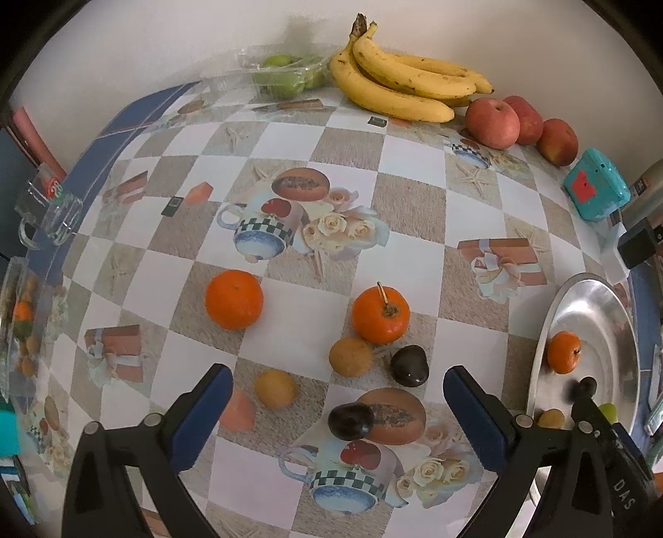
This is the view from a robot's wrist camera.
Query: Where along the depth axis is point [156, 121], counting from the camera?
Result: 274 mm
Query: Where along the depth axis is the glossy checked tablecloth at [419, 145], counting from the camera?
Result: 229 mm
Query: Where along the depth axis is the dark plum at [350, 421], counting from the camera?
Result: 131 mm
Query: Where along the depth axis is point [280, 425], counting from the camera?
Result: 148 mm
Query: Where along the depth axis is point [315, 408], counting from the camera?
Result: 153 mm
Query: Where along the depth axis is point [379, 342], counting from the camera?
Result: 151 mm
